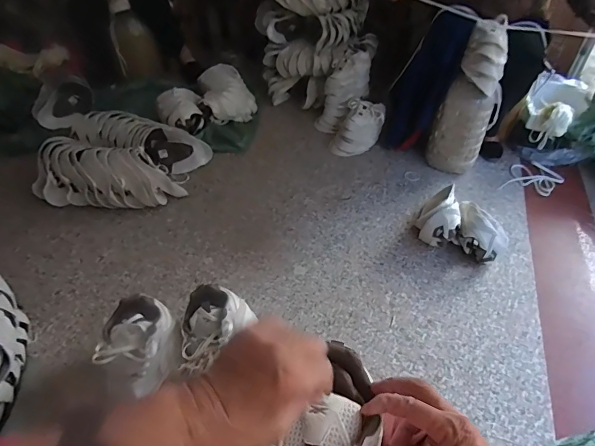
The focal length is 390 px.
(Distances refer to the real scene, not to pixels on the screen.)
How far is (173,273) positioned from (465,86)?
1052 mm

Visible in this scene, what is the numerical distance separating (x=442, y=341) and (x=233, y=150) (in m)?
0.98

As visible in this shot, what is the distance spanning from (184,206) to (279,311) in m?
0.49

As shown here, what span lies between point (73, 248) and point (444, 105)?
1.22 m

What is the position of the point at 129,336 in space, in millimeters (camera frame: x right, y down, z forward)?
(-315, 215, 762)

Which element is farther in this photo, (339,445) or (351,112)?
(351,112)

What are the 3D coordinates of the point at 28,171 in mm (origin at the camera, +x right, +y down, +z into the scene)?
(-870, -169, 1332)

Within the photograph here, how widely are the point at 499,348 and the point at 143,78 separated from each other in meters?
1.75

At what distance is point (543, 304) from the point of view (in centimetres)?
104.3

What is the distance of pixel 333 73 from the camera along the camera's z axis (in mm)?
1595

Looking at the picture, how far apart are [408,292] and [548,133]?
90.3 cm

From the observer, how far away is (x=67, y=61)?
1.69 m

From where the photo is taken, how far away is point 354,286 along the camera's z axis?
1038mm

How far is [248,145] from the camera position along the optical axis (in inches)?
59.37

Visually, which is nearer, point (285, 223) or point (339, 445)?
point (339, 445)

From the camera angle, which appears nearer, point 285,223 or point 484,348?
point 484,348

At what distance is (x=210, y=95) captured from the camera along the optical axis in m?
1.52

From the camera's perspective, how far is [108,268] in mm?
1081

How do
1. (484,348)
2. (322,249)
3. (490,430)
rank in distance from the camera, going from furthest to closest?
(322,249) > (484,348) > (490,430)

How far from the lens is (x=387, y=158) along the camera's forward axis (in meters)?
1.48

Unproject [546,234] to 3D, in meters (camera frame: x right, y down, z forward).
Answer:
(0.812, 0.038, 1.231)

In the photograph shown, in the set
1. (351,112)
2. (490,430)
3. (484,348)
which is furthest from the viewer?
(351,112)

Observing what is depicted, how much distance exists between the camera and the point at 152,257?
111.1 centimetres
